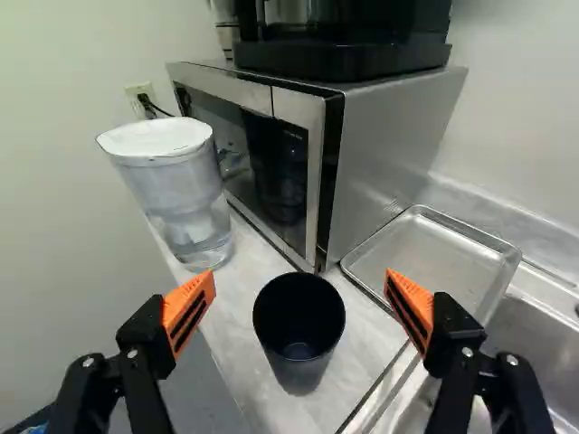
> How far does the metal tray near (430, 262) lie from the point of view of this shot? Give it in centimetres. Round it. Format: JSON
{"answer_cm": 44}
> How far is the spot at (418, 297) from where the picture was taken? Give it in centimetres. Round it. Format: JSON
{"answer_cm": 14}
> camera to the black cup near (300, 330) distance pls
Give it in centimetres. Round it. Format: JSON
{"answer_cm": 31}
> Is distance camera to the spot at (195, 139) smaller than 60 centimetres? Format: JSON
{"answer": true}
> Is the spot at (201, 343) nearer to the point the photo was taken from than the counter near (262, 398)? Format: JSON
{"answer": false}
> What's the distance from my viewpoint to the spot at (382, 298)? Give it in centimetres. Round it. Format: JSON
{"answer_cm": 36}
